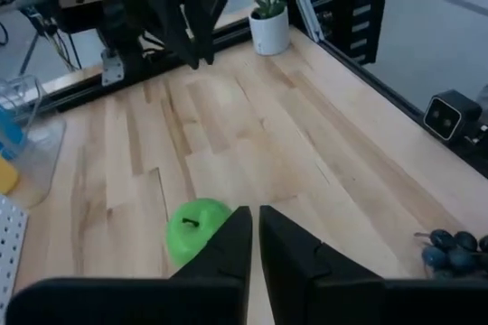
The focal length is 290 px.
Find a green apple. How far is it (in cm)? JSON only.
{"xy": [201, 216], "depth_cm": 29.9}
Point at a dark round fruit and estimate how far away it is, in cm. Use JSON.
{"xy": [465, 239], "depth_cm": 26.4}
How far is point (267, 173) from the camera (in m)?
0.40
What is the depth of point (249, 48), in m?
0.63
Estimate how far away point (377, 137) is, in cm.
39.6
